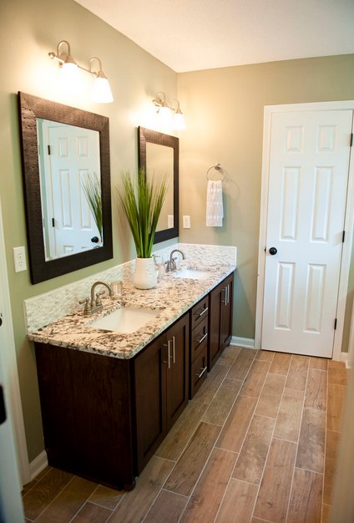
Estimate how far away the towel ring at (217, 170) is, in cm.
340.8
